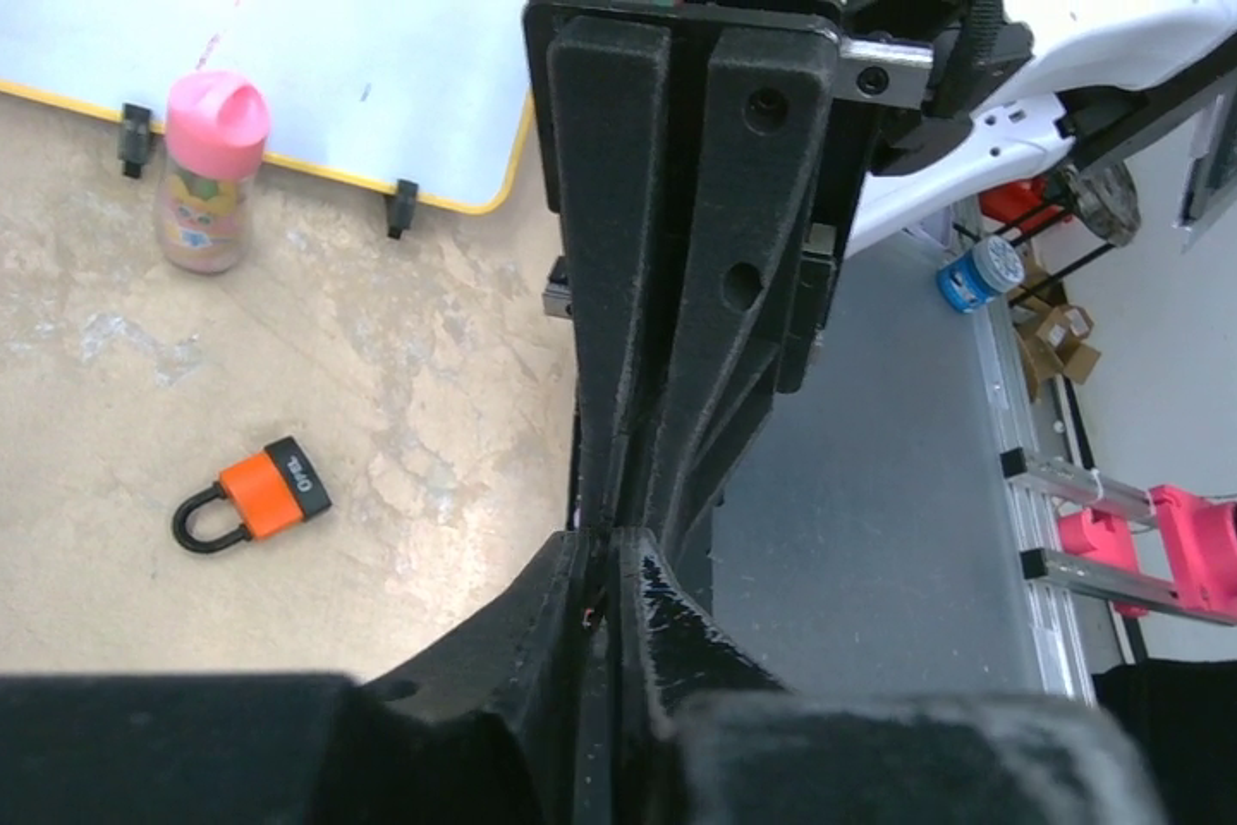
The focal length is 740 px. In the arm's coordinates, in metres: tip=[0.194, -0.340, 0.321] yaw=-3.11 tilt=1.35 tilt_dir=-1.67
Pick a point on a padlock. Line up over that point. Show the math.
Padlock: at (270, 485)
Spot straight below the gripper: (326, 701)
Error right in the image: about -0.052 m
Error up in the image: about 0.102 m
Image right, in the arm's axes = (cos(yaw), sin(yaw)) = (cos(-3.11), sin(-3.11)) = (-1.000, -0.032)
Image up, in the arm's axes = (-sin(yaw), cos(yaw)) = (0.032, -1.000)
Move = error right * image right + error up * image up = -0.052 * (-1.000, -0.032) + 0.102 * (0.032, -1.000) = (0.055, -0.100) m
New position = tip + move = (0.194, -0.340) + (0.055, -0.100) = (0.249, -0.440) m
Distance to move = sqrt(0.055^2 + (-0.100)^2) = 0.114 m
Lined up to begin with (within 0.02 m)? 0.114 >= 0.02, so no
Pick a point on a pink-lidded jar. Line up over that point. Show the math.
Pink-lidded jar: at (220, 121)
Spot straight below the gripper: (326, 701)
Error right in the image: about -0.113 m
Error up in the image: about 0.229 m
Image right, in the arm's axes = (cos(yaw), sin(yaw)) = (cos(-3.11), sin(-3.11)) = (-1.000, -0.032)
Image up, in the arm's axes = (-sin(yaw), cos(yaw)) = (0.032, -1.000)
Move = error right * image right + error up * image up = -0.113 * (-1.000, -0.032) + 0.229 * (0.032, -1.000) = (0.120, -0.225) m
New position = tip + move = (0.194, -0.340) + (0.120, -0.225) = (0.314, -0.565) m
Distance to move = sqrt(0.120^2 + (-0.225)^2) = 0.255 m
Lined up to begin with (within 0.02 m)? 0.255 >= 0.02, so no
